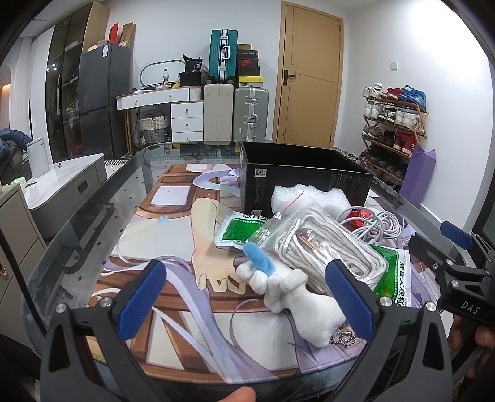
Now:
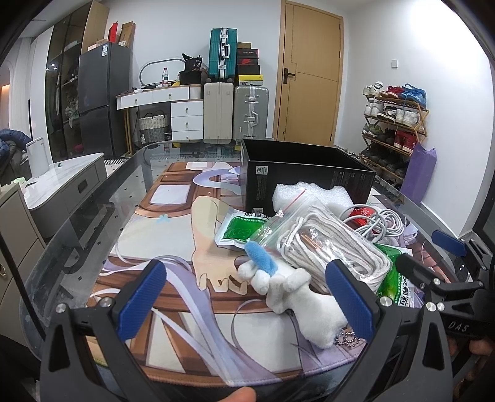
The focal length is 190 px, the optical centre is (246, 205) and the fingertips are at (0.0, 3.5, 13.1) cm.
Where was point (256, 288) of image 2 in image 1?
[254, 288]
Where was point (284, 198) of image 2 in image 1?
[282, 200]
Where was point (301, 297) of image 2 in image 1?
[297, 297]
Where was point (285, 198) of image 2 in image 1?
[283, 200]
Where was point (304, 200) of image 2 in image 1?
[302, 203]
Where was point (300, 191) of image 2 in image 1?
[298, 194]
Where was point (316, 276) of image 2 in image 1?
[312, 277]
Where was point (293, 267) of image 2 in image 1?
[290, 268]
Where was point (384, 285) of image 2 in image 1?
[381, 286]
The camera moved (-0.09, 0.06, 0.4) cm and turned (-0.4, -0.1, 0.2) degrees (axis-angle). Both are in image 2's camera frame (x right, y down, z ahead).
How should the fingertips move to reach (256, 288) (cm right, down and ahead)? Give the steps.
Match in image 1: (254, 288)
Lens distortion: small
With the camera's turn undone = (254, 288) rotated by (0.4, 0.1, -0.2) degrees = (255, 286)
Parallax in y = 286 - 288 = -2 px, too small to triangulate
Depth by eye ≈ 12.5 cm
Right of the camera ≈ 0.7 cm
Down from the camera ≈ 5.8 cm
Offset = (right, down, depth) - fingertips = (0.7, 5.8, 12.5) - (0.0, 3.5, 13.1) = (0.7, 2.3, -0.6) cm
If I closed now, would that point be between the fingertips? no
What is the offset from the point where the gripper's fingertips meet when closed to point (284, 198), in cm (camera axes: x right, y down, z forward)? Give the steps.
Match in image 1: (282, 200)
Lens distortion: small
With the camera's turn undone = (282, 200) rotated by (0.4, 0.1, -0.2) degrees = (282, 199)
Parallax in x = 282 - 284 = -2 px, too small to triangulate
Depth by eye ≈ 18.2 cm
Right of the camera = (x - centre x) * depth / focal length = (284 - 246) * 18.2 / 190 = 3.6 cm
Down from the camera = (y - centre y) * depth / focal length = (198 - 205) * 18.2 / 190 = -0.7 cm
Offset = (right, down, depth) - fingertips = (3.6, -0.7, 18.2) - (0.0, 3.5, 13.1) = (3.6, -4.2, 5.1) cm
If I closed now, would that point be between the fingertips? no
